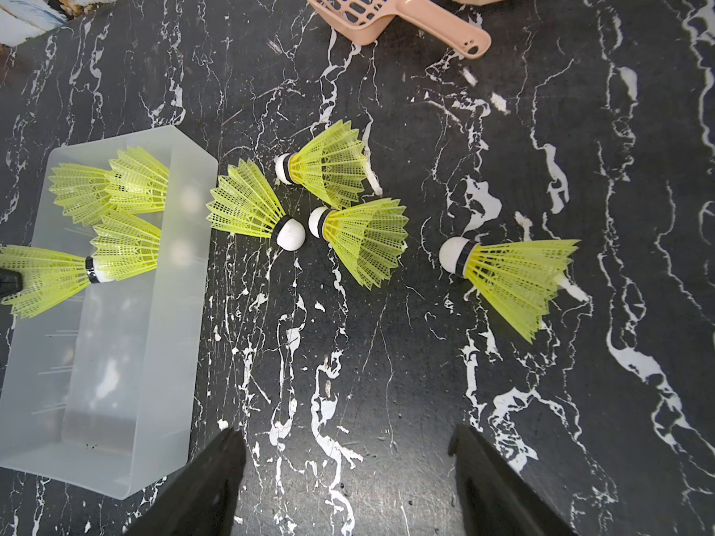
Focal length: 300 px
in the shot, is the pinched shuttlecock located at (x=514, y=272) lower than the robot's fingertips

No

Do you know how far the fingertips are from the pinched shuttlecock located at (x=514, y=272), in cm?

About 14.4 cm

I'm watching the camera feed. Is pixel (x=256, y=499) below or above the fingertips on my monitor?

Below

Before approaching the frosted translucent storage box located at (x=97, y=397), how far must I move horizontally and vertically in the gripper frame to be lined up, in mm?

Left 272 mm; down 169 mm

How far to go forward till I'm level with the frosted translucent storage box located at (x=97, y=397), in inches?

About 6.6 in

